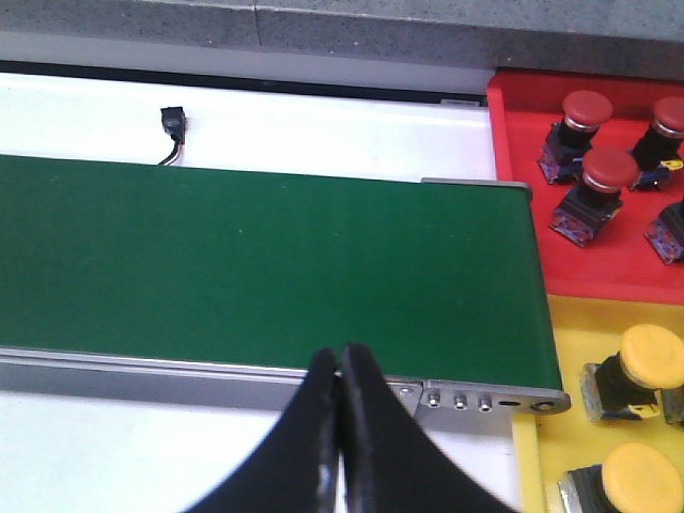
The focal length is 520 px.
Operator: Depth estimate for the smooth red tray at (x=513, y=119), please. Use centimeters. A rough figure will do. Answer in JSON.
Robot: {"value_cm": 51}
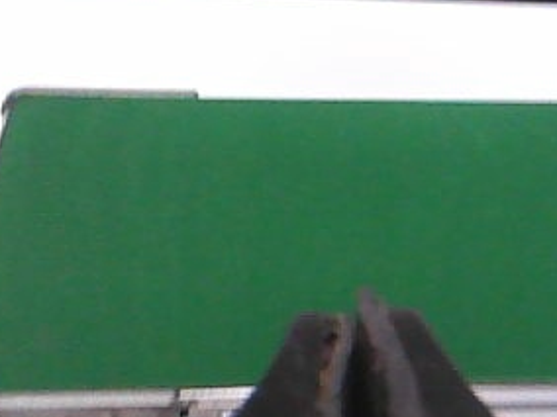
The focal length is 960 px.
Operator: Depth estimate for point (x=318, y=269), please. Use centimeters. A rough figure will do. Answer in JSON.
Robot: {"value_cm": 35}
